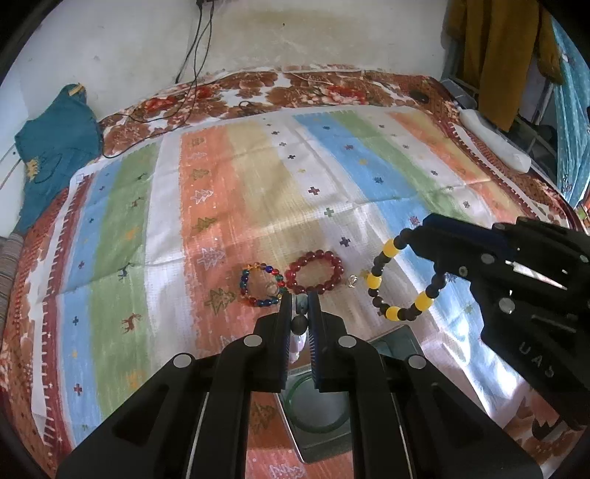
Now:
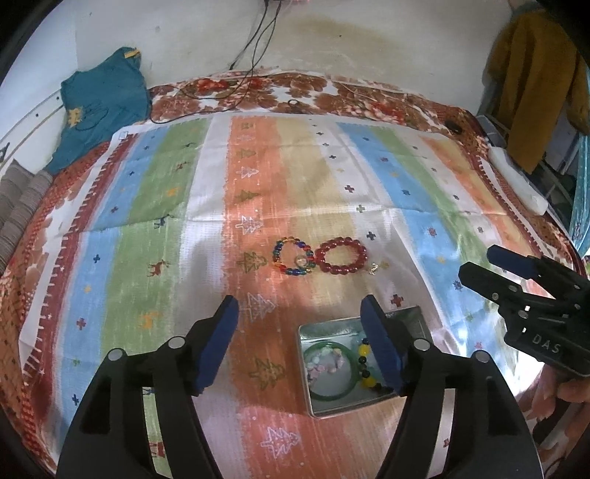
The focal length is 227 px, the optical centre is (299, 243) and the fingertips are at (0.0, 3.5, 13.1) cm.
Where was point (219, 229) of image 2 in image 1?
[181, 269]
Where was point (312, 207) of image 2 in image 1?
[274, 223]
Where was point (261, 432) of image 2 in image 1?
[265, 471]
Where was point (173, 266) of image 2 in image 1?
[144, 318]
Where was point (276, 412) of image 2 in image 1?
[275, 450]
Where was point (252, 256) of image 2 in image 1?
[219, 293]
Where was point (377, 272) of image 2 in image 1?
[357, 284]
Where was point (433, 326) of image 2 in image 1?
[428, 333]
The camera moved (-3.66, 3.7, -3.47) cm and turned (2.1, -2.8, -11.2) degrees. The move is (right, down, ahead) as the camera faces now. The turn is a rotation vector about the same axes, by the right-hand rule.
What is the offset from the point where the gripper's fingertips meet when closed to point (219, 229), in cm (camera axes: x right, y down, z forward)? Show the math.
In image 1: (181, 269)
Lens distortion: too large to triangulate
Estimated depth ~ 32.9 cm
Right of the camera ~ -12.0 cm
Down from the camera ~ -2.1 cm
From the fingertips = (right, down, depth) - fingertips = (-12.0, -2.1, 32.9) - (0.0, 3.5, 13.1) = (-12.0, -5.6, 19.8) cm
Would closing now pinch that exact spot? no
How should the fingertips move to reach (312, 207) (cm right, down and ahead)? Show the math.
In image 1: (274, 223)
Lens distortion: small
With the camera's turn undone = (274, 223) rotated by (-2.1, 2.8, 11.2) degrees = (289, 228)
Shift in x = 289 - 312 = -23 px
Pixels from centre = 289 - 299 = -10 px
Depth = (focal length * move right - pixels from centre * move ahead) / shift = (227 * (-3.66) - (-10) * (-3.47)) / (-23) = (-830.82 - 34.7) / (-23) = -865.52 / (-23) = 37.6 cm
Right of the camera ~ 2.3 cm
Down from the camera ~ -5.9 cm
From the fingertips = (right, down, depth) - fingertips = (2.3, -5.9, 37.6) - (0.0, 3.5, 13.1) = (2.3, -9.4, 24.5) cm
Would closing now pinch that exact spot? no
